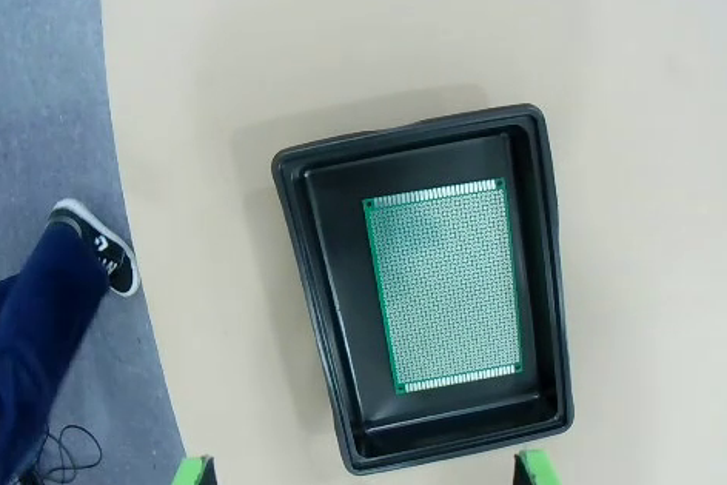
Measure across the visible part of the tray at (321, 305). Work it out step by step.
True size: about 13.4 cm
Edges: (310, 313), (560, 266)
Size in the image = sqrt((560 - 310)^2 + (313 - 266)^2) = 254 px
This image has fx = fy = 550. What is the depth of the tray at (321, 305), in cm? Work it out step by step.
Depth = focal length * true size / size in the image = 550 * 13.4 / 254 = 29.0 cm
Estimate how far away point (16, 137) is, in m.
1.08
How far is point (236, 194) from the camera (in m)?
0.30
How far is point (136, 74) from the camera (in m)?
0.27
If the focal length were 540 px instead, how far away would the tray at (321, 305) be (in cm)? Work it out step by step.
Depth = focal length * true size / size in the image = 540 * 13.4 / 254 = 28.5 cm
